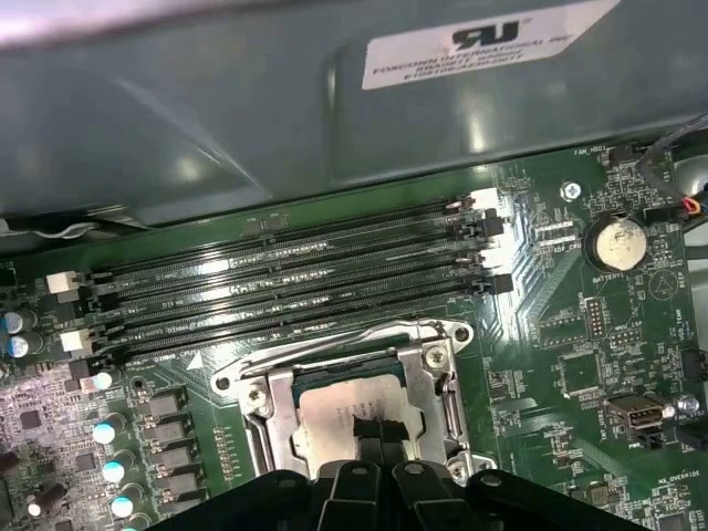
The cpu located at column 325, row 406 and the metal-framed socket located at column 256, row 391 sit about 3 centimeters from each other.
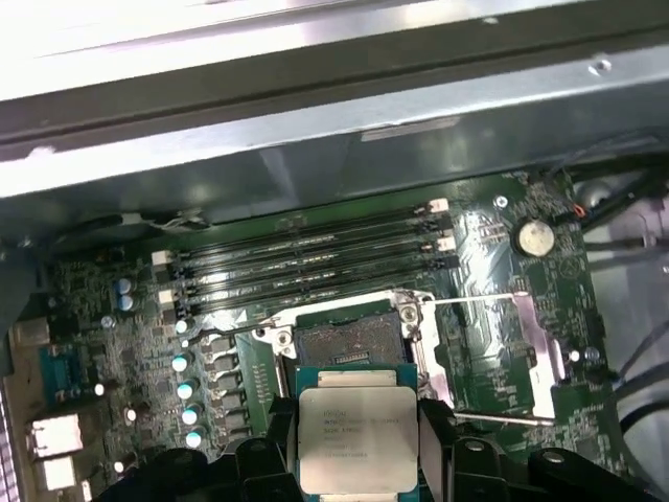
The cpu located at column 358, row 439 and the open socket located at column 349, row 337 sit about 8 centimeters from each other.
